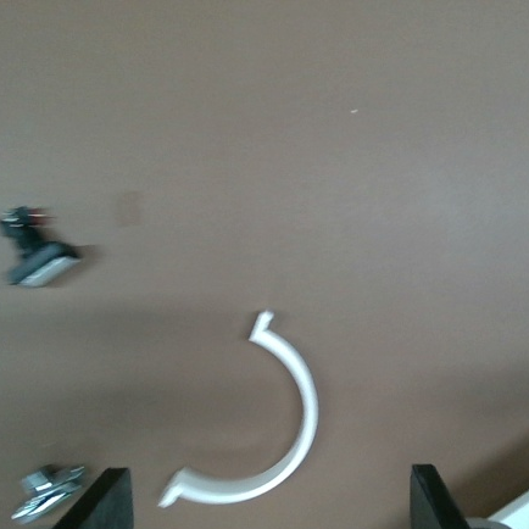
The white curved strip is to the right of the end effector, true?
=> Nope
Up or down in my own frame, to aim at the white curved strip?
=> Down
How far is the white curved strip from me, looking through this camera?
=> ~16.5 inches
